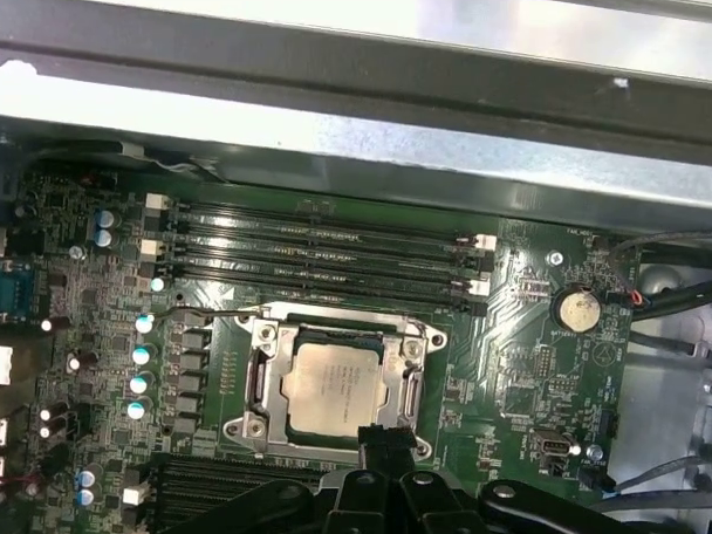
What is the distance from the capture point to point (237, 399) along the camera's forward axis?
22.9 cm

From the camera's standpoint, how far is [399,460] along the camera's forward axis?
0.13 m

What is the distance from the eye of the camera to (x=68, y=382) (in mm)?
226

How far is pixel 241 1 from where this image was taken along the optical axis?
9.33 inches

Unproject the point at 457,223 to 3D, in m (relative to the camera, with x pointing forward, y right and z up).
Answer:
(0.225, 0.049, 0.021)

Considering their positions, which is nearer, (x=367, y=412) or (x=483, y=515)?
(x=483, y=515)

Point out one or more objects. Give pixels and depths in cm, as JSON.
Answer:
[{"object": "motherboard socket", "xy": [265, 380], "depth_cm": 22.1}, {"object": "cpu", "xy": [341, 384], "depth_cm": 22.1}]

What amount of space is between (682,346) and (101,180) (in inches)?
12.29

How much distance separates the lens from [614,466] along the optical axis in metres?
0.25

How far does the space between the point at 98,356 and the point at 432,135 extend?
0.21 metres

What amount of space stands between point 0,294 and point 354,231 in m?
0.17

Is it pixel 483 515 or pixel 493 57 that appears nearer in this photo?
pixel 493 57

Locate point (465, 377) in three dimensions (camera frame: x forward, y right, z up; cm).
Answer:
(23.1, 5.5, -5.5)

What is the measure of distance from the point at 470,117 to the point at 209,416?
0.20 m

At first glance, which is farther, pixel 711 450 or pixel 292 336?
pixel 711 450

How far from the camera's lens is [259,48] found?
0.237ft

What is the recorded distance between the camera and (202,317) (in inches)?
8.72

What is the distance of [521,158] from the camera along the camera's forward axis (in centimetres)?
7.6
